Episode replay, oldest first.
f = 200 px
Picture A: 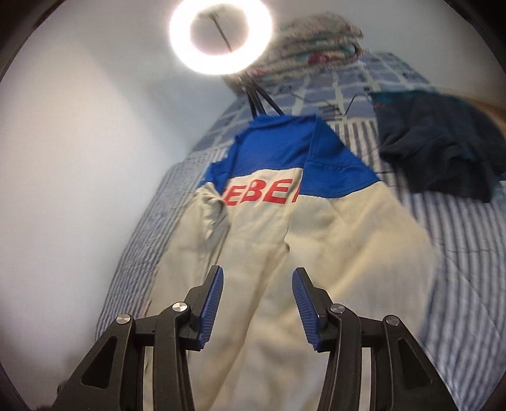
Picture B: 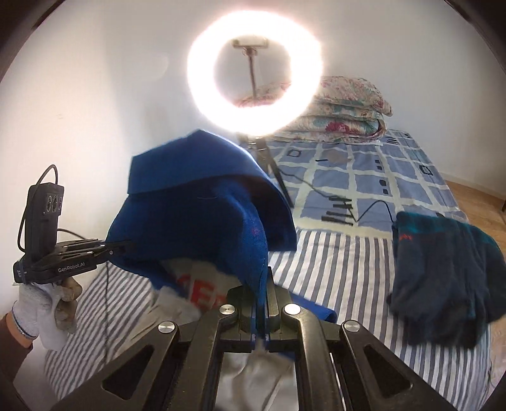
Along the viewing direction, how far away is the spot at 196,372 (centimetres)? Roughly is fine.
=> 4 cm.
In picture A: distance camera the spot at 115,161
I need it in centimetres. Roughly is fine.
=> 56 cm.
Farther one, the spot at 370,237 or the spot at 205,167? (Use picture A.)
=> The spot at 205,167.
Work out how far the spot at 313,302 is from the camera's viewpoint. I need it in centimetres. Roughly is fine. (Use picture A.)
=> 8 cm.
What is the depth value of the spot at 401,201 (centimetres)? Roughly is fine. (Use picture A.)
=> 22 cm.
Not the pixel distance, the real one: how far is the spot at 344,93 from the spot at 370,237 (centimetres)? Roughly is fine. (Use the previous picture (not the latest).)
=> 54 cm.
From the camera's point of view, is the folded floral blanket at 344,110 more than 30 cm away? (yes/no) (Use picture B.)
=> Yes.
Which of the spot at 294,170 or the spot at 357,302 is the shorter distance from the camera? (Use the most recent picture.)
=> The spot at 357,302.
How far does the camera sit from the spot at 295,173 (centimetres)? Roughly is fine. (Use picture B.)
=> 64 cm.
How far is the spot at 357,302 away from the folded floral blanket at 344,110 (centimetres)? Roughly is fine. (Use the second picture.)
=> 80 cm.
